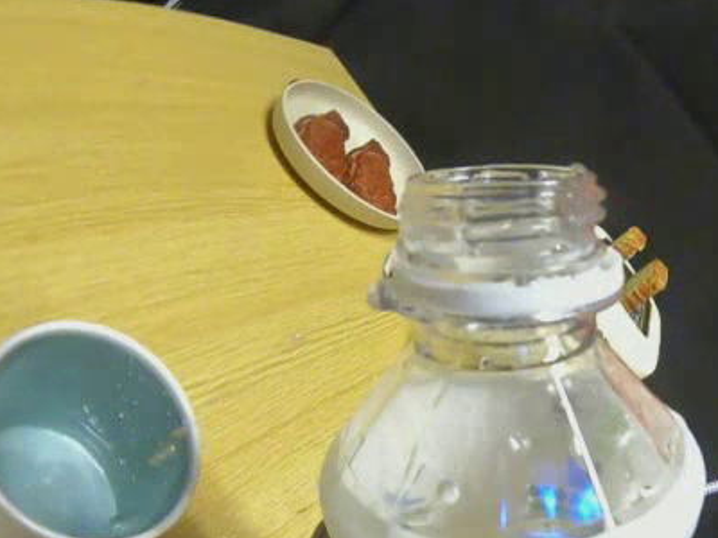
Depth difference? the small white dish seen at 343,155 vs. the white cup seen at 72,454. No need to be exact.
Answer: approximately 0.40 meters
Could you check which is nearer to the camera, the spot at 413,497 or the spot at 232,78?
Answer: the spot at 413,497
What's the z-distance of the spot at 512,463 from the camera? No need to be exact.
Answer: approximately 0.07 meters
